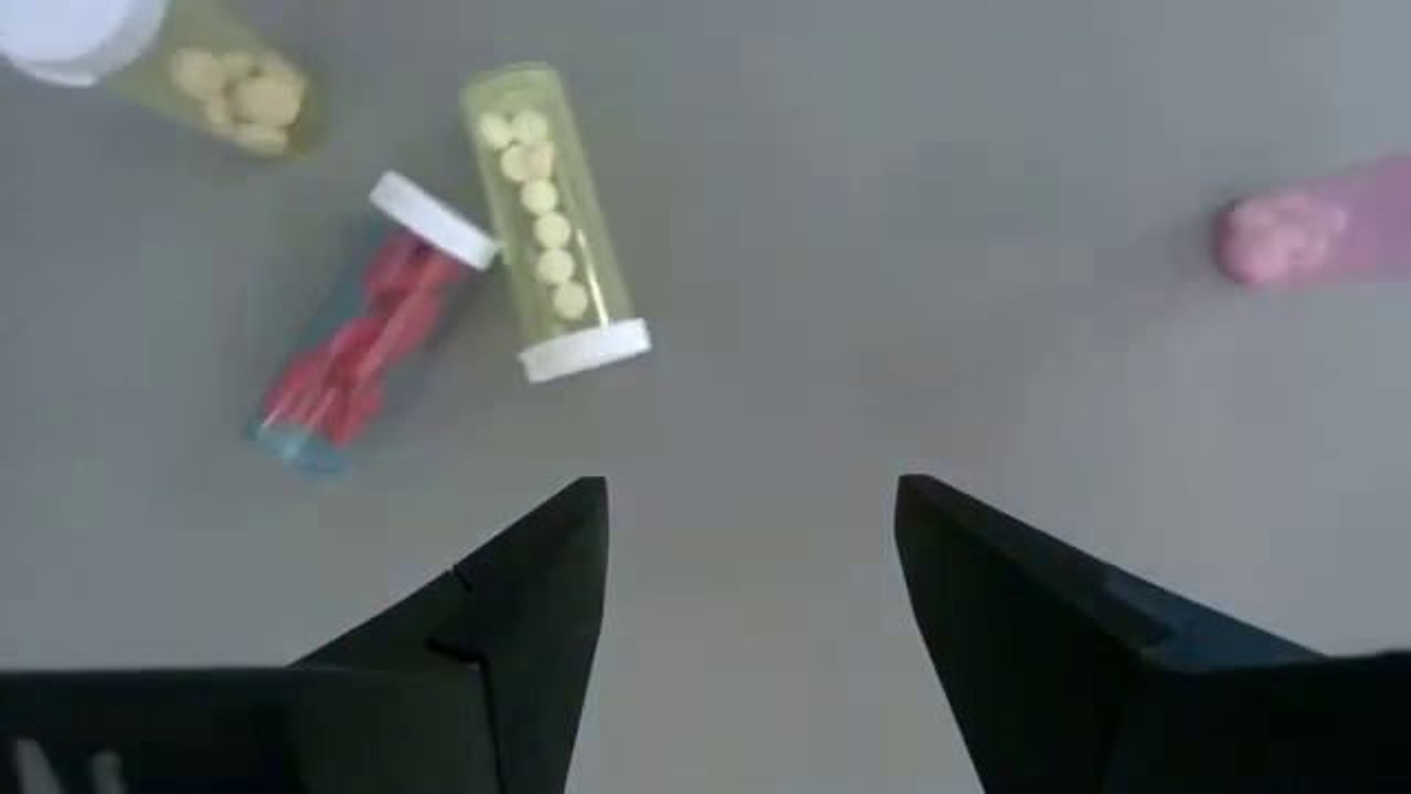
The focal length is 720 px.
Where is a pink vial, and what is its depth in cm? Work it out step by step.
Pixel: (1312, 221)
Endpoints: (1308, 179), (1317, 283)
Apparent size = sqrt((1317 - 1308)^2 + (283 - 179)^2) = 104 px
Real size: about 2.4 cm
Distance = focal length * real size / apparent size = 720 * 2.4 / 104 = 16.6 cm
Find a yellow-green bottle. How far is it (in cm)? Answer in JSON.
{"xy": [552, 221], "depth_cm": 15.5}
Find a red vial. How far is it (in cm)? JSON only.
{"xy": [353, 342], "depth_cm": 14.9}
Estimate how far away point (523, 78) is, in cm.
15.7
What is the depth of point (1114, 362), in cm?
17.1
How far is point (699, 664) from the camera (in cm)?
16.9
